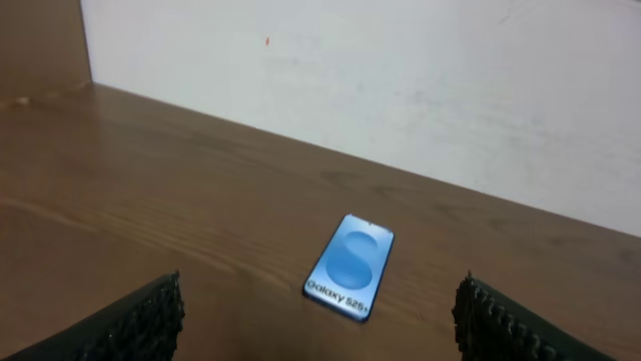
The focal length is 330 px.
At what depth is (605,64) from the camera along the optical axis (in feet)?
1.647

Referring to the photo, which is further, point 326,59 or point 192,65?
point 192,65

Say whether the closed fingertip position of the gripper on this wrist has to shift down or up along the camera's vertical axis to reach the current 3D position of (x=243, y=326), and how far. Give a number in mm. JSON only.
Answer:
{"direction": "down", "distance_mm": 101}

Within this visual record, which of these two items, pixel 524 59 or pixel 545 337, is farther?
pixel 524 59

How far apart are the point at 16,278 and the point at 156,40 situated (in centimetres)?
46.6

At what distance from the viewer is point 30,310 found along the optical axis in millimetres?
268

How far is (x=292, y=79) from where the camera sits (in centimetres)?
59.0

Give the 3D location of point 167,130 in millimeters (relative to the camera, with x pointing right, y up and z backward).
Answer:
(-272, 87, -566)

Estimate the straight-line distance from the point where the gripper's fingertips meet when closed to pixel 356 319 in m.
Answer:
0.259

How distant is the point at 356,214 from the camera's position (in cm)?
48.5

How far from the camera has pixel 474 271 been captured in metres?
0.435

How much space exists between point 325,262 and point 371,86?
33.5 cm

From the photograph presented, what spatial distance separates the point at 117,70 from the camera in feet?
2.095

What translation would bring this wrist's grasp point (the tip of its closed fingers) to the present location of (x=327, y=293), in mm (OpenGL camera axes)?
(5, -85, -248)

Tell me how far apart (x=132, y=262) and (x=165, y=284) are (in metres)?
0.289

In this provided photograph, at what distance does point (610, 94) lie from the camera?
522mm

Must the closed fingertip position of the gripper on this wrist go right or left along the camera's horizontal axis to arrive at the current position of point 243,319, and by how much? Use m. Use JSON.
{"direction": "left", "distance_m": 0.074}

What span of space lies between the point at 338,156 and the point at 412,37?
24.1 centimetres

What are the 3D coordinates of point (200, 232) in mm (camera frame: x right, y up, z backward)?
(-145, -61, -385)

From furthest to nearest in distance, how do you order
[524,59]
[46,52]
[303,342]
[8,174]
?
[46,52], [524,59], [8,174], [303,342]

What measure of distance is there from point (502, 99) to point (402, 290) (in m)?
0.380

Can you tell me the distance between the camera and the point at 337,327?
1.049ft

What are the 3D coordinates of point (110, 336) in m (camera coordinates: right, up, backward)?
(-0.044, -0.032, -0.066)

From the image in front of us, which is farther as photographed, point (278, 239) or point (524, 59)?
point (524, 59)

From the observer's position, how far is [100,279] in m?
0.306

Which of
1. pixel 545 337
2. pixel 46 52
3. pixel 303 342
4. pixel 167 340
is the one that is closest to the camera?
pixel 545 337

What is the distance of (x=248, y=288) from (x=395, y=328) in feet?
0.513
